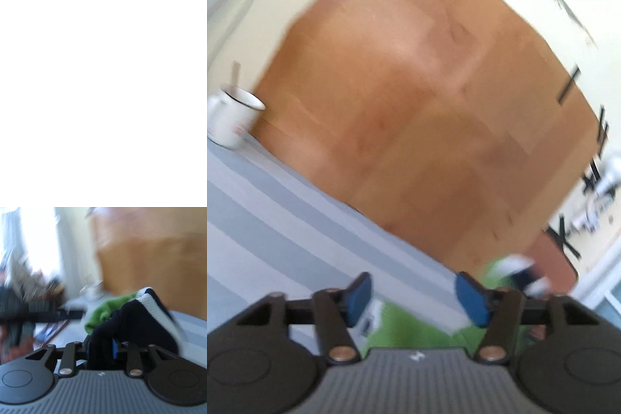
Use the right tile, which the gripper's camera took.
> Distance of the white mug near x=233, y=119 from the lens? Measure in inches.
12.4 inches
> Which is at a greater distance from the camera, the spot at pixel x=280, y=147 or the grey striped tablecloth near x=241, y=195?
the spot at pixel x=280, y=147
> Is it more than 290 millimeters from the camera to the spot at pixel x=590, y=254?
yes
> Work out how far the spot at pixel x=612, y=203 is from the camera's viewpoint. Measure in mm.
631 millimeters
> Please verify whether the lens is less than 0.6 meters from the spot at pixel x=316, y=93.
yes
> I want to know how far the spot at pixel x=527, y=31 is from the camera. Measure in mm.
413 millimeters
